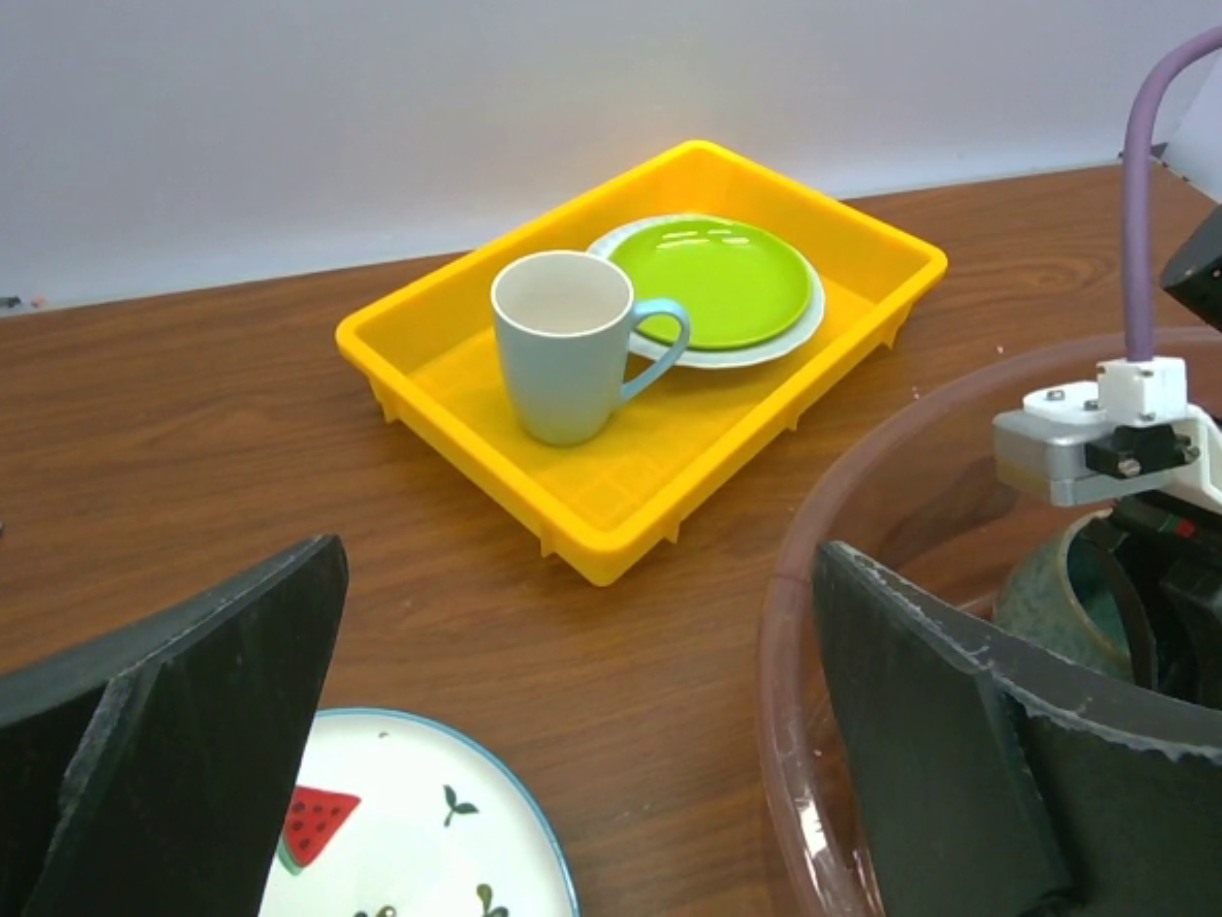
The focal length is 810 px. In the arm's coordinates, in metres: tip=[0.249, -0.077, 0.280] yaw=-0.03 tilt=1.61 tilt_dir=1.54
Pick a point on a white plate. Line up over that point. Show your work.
White plate: at (444, 835)
Spot straight below the gripper: below the image
Error right in the image ≈ -0.057 m
Error up in the image ≈ 0.023 m
Image right, in the arm's axes = (cos(yaw), sin(yaw)) = (cos(-0.03), sin(-0.03)) = (1.000, -0.030)
Image up, in the arm's axes = (-sin(yaw), cos(yaw)) = (0.030, 1.000)
Move = error right × image right + error up × image up = -0.057 × (1.000, -0.030) + 0.023 × (0.030, 1.000) = (-0.056, 0.025) m
New position = tip + move = (0.249, -0.077) + (-0.056, 0.025) = (0.193, -0.052) m
Distance to move = √((-0.056)² + 0.025²) = 0.061 m
Lined up already (within 0.02 m)? 0.061 ≥ 0.02, so no
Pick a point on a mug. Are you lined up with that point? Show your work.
Mug: at (568, 312)
Spot straight below the gripper: below the image
Error right in the image ≈ -0.015 m
Error up in the image ≈ 0.315 m
Image right, in the arm's axes = (cos(yaw), sin(yaw)) = (cos(-0.03), sin(-0.03)) = (1.000, -0.030)
Image up, in the arm's axes = (-sin(yaw), cos(yaw)) = (0.030, 1.000)
Move = error right × image right + error up × image up = -0.015 × (1.000, -0.030) + 0.315 × (0.030, 1.000) = (-0.006, 0.315) m
New position = tip + move = (0.249, -0.077) + (-0.006, 0.315) = (0.243, 0.238) m
Distance to move = √((-0.006)² + 0.315²) = 0.315 m
Lined up (within 0.02 m)? 0.315 ≥ 0.02, so no
